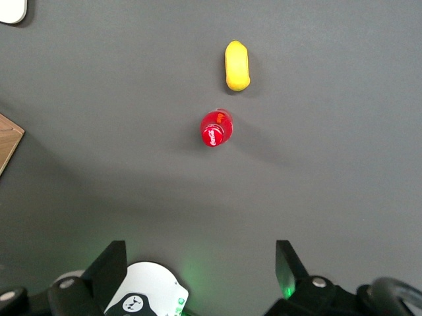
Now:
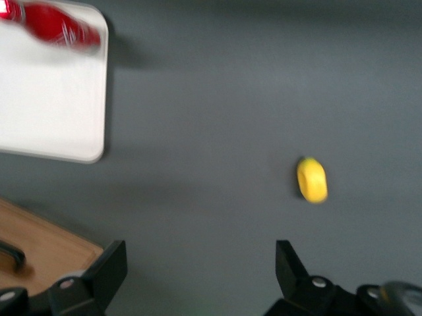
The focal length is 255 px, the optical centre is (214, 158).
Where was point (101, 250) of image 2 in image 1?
[21, 130]
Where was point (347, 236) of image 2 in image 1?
[278, 145]
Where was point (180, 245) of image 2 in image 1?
[101, 134]
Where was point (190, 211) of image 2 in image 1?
[113, 96]
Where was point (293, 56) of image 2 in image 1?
out of view
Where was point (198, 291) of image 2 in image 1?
[118, 191]
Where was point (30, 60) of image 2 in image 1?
out of view
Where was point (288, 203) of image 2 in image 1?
[215, 97]
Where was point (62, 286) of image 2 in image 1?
on the gripper
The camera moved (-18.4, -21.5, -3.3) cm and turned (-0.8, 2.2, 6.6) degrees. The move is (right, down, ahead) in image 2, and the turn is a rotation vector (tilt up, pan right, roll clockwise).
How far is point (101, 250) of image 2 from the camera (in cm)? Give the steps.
In image 1: (21, 130)
Lens distortion: small
With the camera's turn undone = (21, 130) rotated by (0.8, -2.2, -6.6) degrees = (3, 149)
Disparity in y = 149 - 250 = -101 px
Pixels from centre = 149 - 158 = -9 px
Depth = (focal length · move down - pixels from centre · move ahead) / disparity = (255 · (-21.5) - (-9) · (-3.3)) / (-101) = (-5482.5 - 29.7) / (-101) = -5512.2 / (-101) = 54.6 cm
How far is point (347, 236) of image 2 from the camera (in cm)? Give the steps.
In image 1: (278, 145)
Lens distortion: small
With the camera's turn undone = (278, 145) rotated by (0.8, -2.2, -6.6) degrees = (266, 135)
Disparity in y = 135 - 236 = -101 px
Pixels from centre = 135 - 158 = -23 px
Depth = (focal length · move down - pixels from centre · move ahead) / disparity = (255 · (-21.5) - (-23) · (-3.3)) / (-101) = (-5482.5 - 75.9) / (-101) = -5558.4 / (-101) = 55.0 cm
